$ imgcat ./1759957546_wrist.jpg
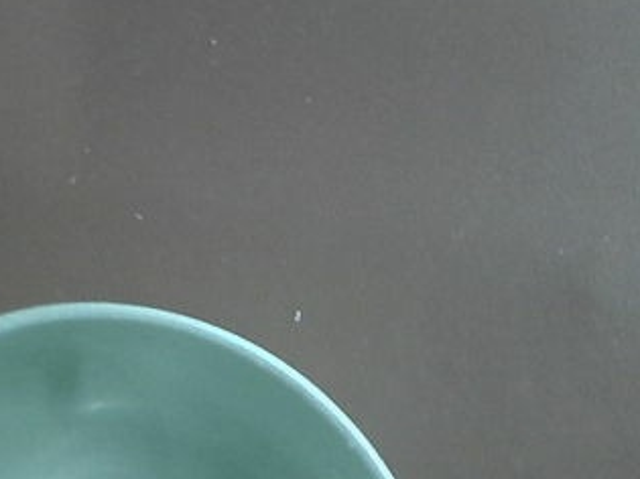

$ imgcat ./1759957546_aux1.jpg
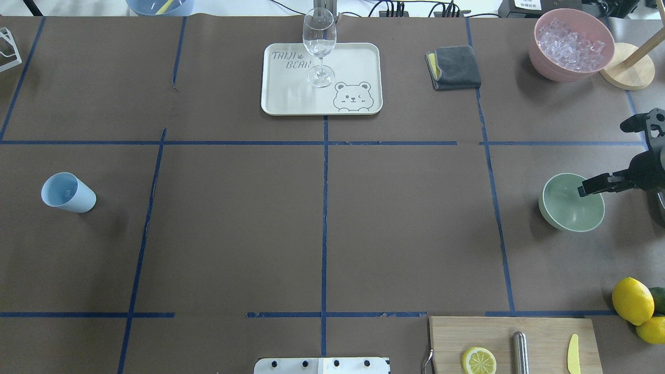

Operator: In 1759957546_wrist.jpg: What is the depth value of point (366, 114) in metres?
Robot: About 0.243 m.
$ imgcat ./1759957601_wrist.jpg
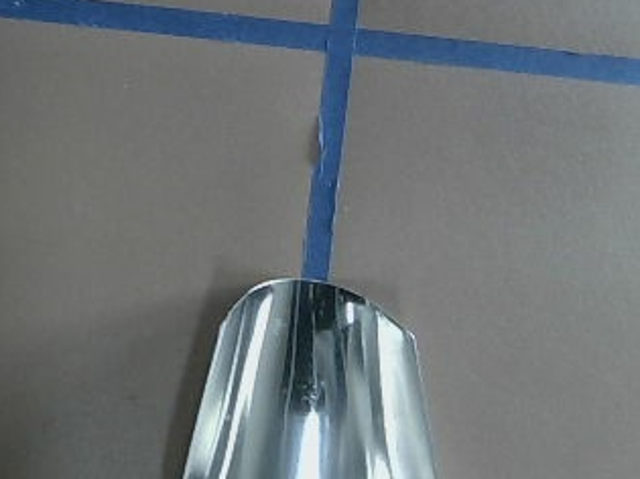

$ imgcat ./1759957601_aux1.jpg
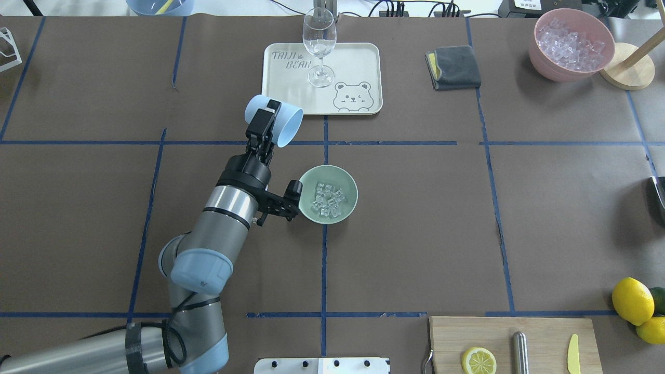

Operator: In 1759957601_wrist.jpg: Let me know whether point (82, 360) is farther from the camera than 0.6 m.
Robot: No.
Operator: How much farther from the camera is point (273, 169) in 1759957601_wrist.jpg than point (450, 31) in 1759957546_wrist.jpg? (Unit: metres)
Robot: 0.102 m.
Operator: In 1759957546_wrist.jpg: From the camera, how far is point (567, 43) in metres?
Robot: About 0.247 m.
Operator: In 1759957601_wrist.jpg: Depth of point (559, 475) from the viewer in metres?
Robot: About 0.386 m.
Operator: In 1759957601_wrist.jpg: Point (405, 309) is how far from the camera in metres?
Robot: About 0.365 m.
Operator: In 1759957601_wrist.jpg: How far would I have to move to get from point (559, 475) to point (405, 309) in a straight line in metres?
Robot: About 0.089 m.
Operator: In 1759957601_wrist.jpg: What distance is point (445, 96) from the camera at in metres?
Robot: About 0.357 m.
